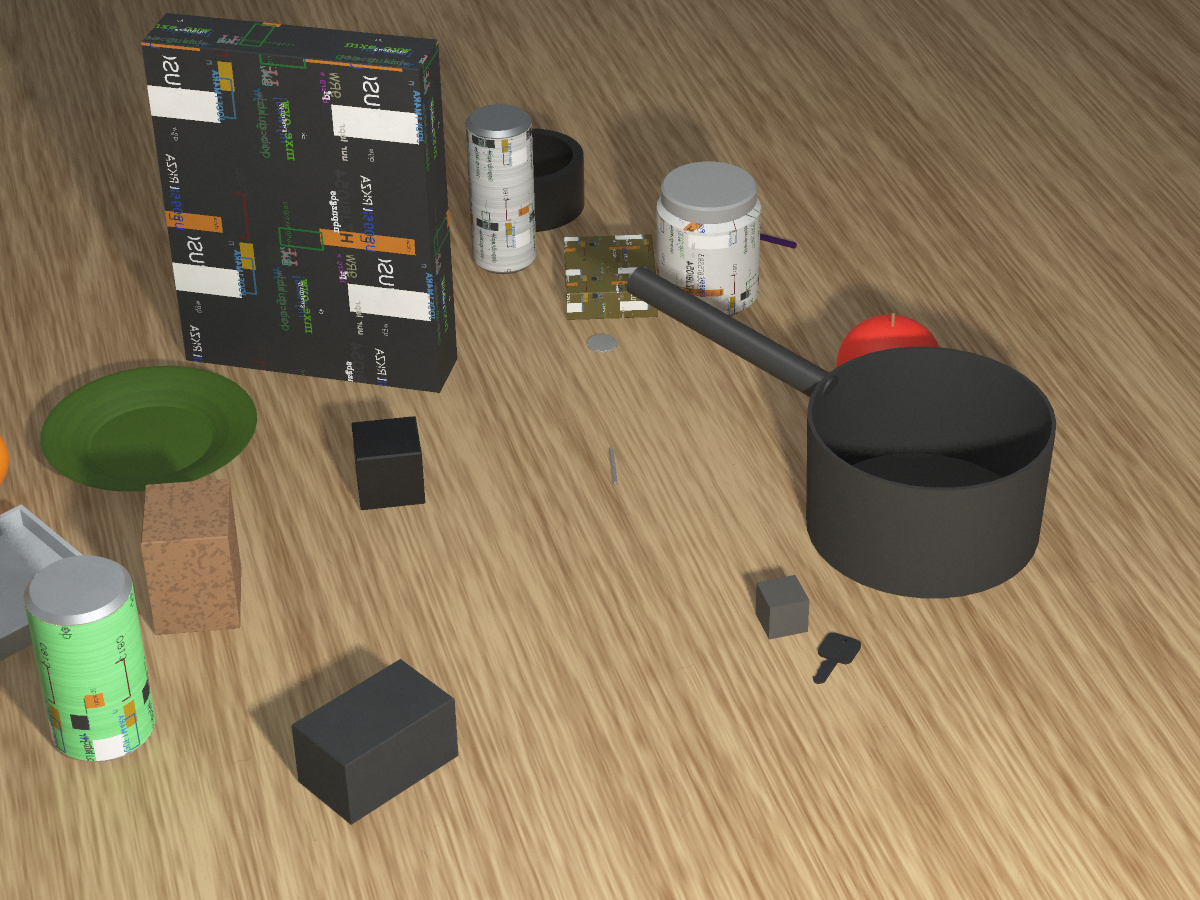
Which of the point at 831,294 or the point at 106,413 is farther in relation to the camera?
the point at 831,294

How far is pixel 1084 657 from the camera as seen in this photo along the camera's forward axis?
1.589 meters

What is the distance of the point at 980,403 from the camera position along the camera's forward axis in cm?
172.5

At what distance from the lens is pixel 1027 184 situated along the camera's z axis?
2.086 metres

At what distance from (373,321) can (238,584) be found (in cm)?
27.2

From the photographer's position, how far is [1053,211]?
204.9 centimetres

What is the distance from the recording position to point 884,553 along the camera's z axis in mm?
1625

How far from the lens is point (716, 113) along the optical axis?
219.8 cm

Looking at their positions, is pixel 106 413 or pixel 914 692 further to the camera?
pixel 106 413

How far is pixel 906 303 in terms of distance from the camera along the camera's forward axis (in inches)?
76.26

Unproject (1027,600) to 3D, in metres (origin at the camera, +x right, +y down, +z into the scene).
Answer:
(0.292, 0.103, 1.636)

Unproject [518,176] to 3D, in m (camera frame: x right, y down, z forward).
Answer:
(-0.065, -0.220, 1.927)

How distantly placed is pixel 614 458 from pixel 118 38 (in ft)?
2.779

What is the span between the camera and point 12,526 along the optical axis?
170.9cm

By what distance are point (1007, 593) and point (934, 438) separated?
160 millimetres

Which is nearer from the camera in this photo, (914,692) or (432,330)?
(914,692)

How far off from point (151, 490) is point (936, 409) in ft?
1.850
